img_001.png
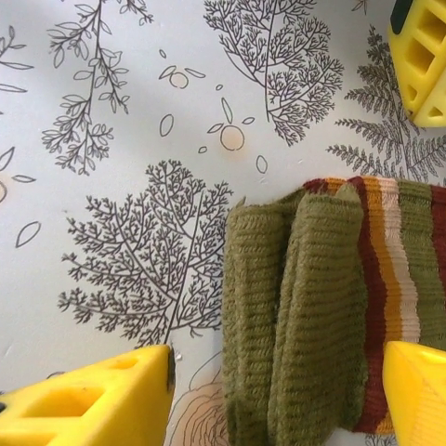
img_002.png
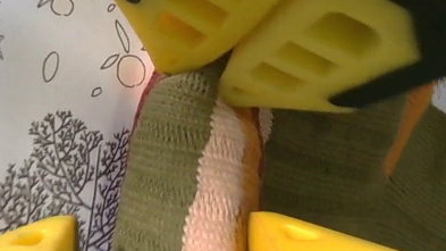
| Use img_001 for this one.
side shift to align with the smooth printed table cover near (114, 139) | left: 50 millimeters |
